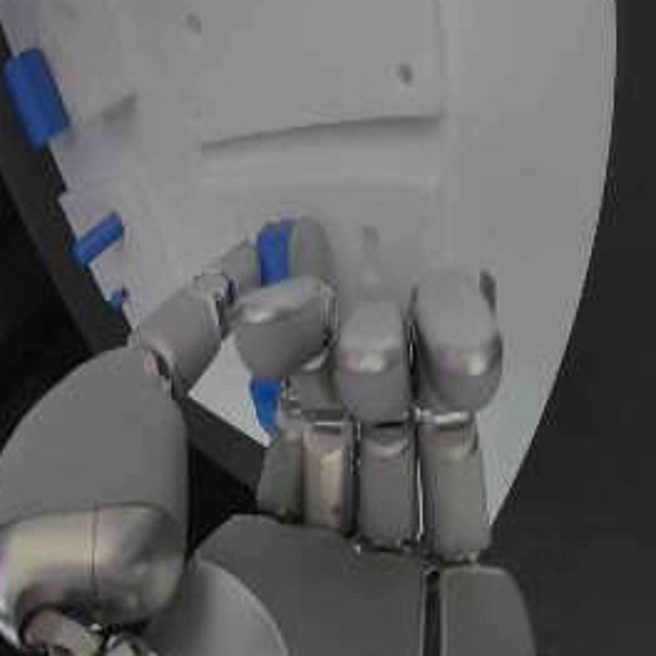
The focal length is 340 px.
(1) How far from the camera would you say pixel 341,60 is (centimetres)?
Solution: about 8.9 cm
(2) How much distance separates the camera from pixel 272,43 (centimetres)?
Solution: about 9.4 cm
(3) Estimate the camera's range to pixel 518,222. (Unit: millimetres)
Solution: about 99 mm
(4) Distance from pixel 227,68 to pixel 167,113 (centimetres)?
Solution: about 5.2 cm
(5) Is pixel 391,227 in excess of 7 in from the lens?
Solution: no
